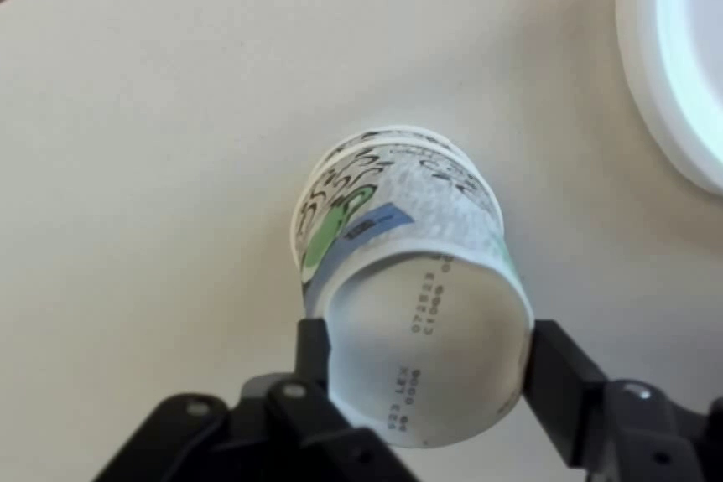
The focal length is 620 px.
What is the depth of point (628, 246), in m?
0.293
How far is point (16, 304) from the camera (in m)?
0.315
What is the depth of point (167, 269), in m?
0.304
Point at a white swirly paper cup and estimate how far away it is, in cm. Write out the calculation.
Location: (410, 282)
Edge pixels: (308, 316), (509, 258)
Apparent size = √((509 − 308)² + (316 − 258)²) = 209 px
Physical size ≈ 5.6 cm
Distance from the camera = focal length × physical size / apparent size = 620 × 5.6 / 209 = 16.6 cm
